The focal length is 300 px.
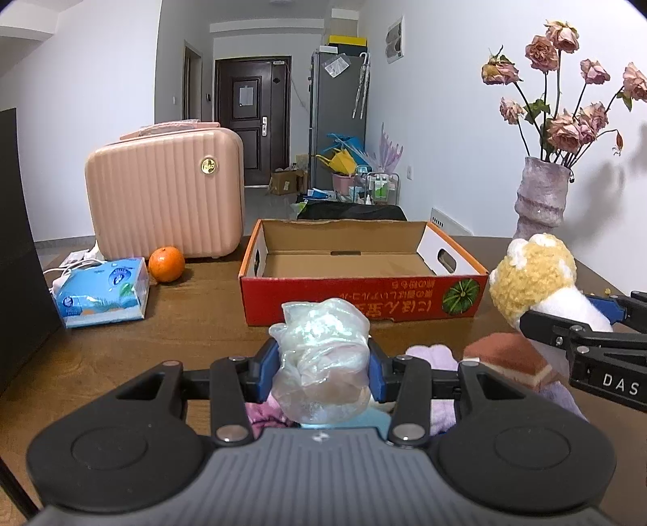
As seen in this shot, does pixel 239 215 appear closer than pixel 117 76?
Yes

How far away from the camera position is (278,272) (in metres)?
0.51

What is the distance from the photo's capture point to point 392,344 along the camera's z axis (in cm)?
35.1

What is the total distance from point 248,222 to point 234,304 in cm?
289.5

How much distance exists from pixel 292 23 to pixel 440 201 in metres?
3.81

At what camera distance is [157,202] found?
45.9cm

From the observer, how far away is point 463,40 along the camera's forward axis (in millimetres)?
1012

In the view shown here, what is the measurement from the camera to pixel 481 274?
383 millimetres

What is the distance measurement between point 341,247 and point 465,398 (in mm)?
504

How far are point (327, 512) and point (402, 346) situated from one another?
12.92 inches

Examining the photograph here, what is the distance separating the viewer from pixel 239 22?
3162mm

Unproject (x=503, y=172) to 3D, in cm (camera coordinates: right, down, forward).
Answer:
(69.9, -38.0, 97.2)

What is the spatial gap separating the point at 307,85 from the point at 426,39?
3136mm

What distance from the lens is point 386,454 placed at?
2.06 inches

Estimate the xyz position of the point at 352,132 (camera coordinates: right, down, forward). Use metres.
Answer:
(0.304, -1.398, 2.833)

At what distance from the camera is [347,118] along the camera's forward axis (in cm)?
275.9

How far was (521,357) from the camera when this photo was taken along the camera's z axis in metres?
0.24

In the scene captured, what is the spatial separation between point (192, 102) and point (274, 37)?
1652mm

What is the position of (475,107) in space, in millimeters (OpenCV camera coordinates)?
(679, -720, 1069)

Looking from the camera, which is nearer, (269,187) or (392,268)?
(392,268)

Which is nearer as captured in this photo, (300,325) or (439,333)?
(300,325)

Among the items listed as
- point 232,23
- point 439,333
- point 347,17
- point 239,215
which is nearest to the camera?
point 439,333

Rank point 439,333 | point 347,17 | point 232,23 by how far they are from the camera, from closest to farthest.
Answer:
point 439,333
point 347,17
point 232,23
